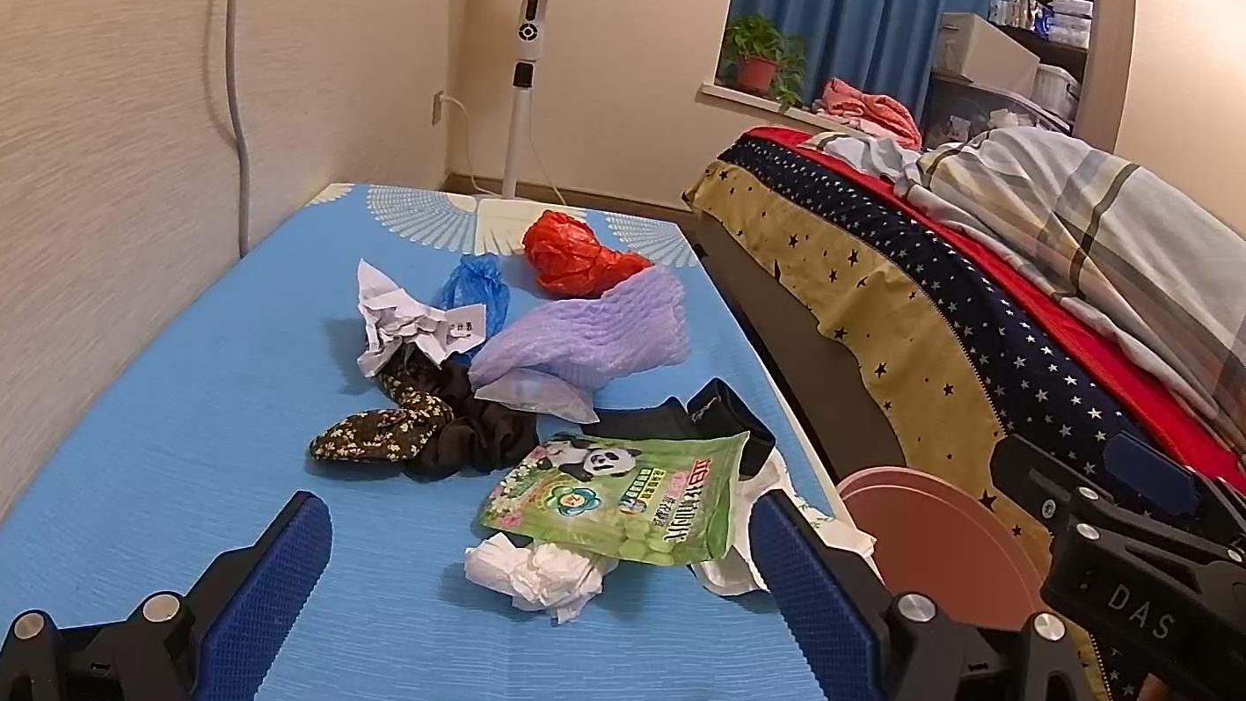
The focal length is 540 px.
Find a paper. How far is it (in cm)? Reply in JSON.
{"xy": [393, 316], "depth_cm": 35.6}
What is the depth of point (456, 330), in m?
0.38
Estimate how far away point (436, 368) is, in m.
0.32
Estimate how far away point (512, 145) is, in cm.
139.4
